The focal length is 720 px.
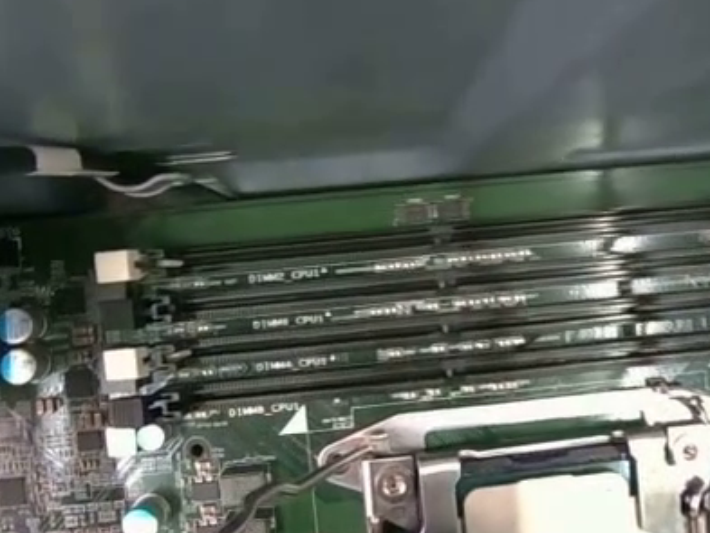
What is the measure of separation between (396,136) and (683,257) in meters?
0.081

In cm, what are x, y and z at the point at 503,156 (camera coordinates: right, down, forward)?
(3.2, -2.4, 15.5)

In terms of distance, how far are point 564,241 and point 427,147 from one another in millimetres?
47

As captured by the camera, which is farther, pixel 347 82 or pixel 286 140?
pixel 286 140

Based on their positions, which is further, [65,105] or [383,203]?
[383,203]

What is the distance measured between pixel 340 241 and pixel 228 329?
0.108 feet

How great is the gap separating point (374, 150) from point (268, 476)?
0.260 feet

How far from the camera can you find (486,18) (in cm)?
7.8

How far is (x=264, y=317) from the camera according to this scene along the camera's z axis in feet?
0.547

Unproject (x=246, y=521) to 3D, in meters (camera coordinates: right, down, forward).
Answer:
(-0.024, 0.058, 0.160)

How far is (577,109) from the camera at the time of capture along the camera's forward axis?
0.119 metres

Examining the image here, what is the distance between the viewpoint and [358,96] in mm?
106

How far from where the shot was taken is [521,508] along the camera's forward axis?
0.523 ft

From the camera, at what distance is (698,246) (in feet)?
0.546

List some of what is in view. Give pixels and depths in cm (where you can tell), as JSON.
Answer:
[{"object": "cpu socket", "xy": [696, 530], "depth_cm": 16.2}, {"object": "thin wire lever", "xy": [286, 488]}]

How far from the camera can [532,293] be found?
167mm

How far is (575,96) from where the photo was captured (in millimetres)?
110

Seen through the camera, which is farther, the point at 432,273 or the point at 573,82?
the point at 432,273
